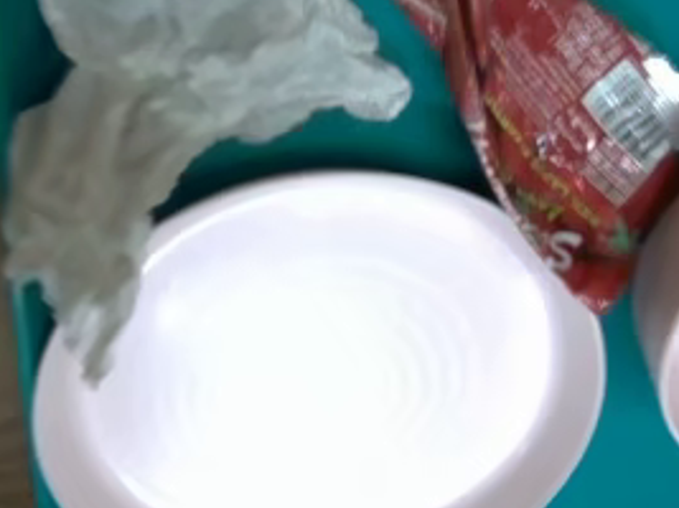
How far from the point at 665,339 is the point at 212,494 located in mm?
169

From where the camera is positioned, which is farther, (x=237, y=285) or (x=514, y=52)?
(x=237, y=285)

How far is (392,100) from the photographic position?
236 millimetres

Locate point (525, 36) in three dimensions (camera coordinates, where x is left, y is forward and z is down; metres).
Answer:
(-0.051, 0.229, -0.060)

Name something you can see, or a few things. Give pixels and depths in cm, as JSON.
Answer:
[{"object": "large white plate", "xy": [316, 392], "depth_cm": 29.2}]

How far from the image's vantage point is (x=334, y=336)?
281 mm

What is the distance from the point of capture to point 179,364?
0.903ft

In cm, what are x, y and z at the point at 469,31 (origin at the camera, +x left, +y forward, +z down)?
(-3.5, 22.6, -6.0)

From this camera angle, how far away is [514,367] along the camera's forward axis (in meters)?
0.295

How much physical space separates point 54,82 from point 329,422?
15.2cm

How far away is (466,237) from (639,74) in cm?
6.9

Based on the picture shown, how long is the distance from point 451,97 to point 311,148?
43 mm

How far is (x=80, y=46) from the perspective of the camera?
0.202 m

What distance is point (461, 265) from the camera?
0.886 feet

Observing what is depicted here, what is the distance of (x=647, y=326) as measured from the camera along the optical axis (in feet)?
0.858

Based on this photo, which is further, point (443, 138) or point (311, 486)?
point (311, 486)

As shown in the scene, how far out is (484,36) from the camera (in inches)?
8.93

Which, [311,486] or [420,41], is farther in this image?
[311,486]
